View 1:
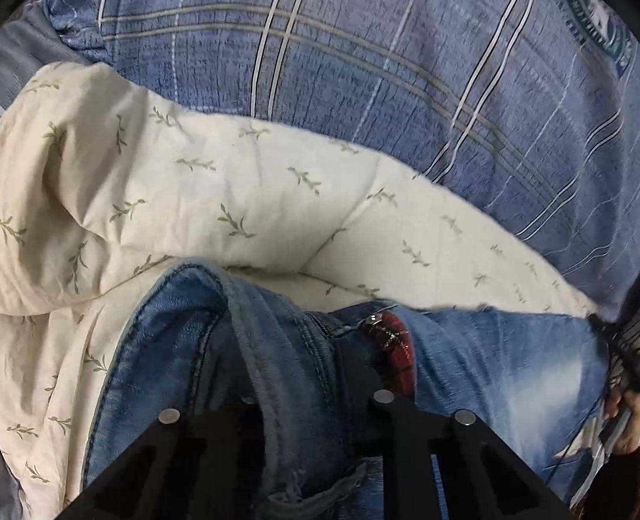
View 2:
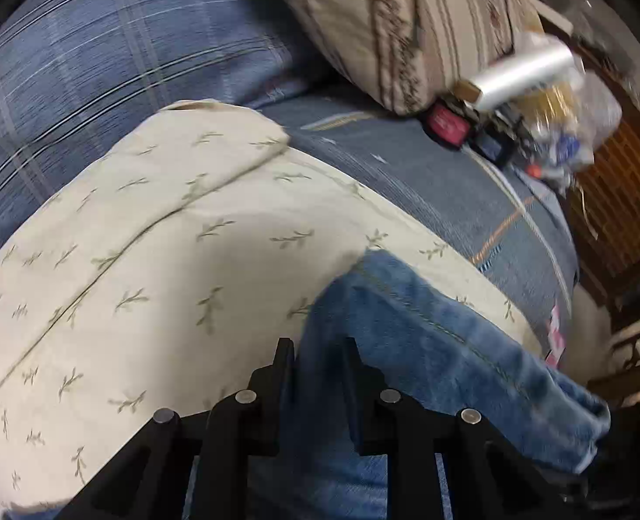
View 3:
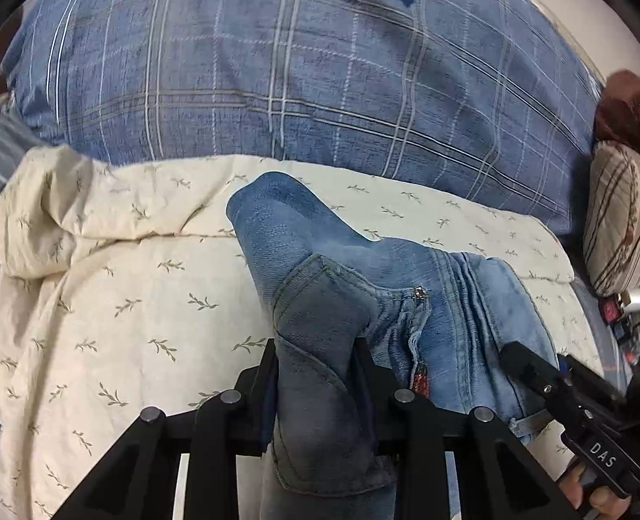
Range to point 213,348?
173 millimetres
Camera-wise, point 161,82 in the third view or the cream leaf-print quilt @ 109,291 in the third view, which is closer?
The cream leaf-print quilt @ 109,291 in the third view
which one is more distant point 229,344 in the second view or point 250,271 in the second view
Point 250,271 in the second view
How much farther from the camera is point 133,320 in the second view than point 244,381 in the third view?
33 millimetres
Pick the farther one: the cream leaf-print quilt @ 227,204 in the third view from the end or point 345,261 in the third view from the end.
Point 345,261 in the third view from the end
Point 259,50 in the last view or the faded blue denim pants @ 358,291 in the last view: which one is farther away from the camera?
Point 259,50 in the last view
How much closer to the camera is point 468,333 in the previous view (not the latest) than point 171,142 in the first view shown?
21 millimetres
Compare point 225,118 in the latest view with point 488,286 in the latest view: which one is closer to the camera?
Point 488,286 in the latest view
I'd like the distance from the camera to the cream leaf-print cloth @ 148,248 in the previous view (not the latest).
139 millimetres
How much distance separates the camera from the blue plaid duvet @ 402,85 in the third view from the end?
153 millimetres
